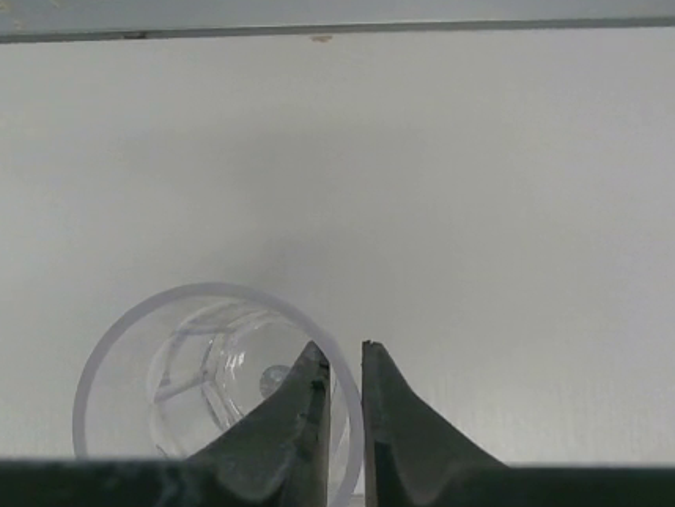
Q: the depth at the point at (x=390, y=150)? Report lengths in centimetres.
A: 29.5
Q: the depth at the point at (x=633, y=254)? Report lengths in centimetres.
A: 28.8
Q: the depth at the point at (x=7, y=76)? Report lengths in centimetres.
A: 29.9
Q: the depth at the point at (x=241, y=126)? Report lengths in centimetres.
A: 29.6
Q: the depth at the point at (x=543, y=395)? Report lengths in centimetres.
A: 27.8
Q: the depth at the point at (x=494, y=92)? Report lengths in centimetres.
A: 29.9
